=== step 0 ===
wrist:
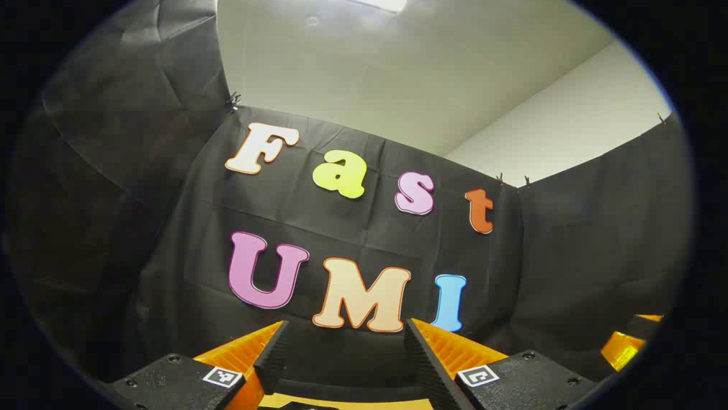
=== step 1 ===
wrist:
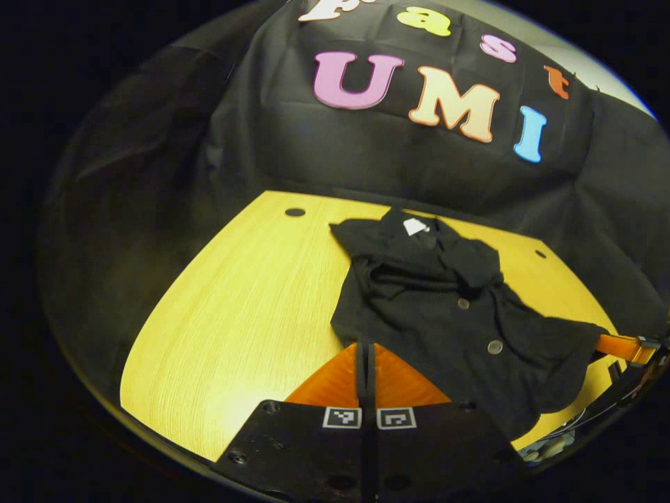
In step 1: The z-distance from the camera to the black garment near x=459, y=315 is 27 centimetres.
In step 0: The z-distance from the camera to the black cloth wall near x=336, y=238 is 82 centimetres.
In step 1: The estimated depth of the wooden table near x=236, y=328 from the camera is 25 centimetres.
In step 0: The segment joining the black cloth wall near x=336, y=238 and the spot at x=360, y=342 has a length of 45 centimetres.
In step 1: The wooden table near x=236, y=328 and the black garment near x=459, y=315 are 30 centimetres apart.
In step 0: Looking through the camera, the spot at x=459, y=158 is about 219 centimetres away.
